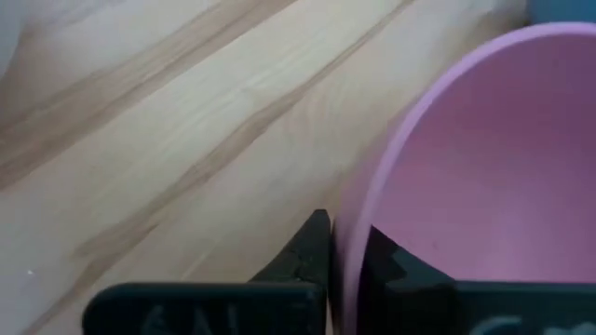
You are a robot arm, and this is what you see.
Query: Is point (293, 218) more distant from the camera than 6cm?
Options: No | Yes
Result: Yes
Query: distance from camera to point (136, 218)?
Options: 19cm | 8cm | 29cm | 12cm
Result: 12cm
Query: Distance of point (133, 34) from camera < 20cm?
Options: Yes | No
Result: Yes
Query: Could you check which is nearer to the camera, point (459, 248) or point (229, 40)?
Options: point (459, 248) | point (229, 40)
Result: point (459, 248)
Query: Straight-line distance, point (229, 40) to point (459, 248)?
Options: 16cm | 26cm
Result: 16cm
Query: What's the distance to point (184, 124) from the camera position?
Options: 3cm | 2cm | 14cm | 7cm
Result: 14cm
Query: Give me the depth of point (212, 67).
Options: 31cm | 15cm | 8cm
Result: 15cm
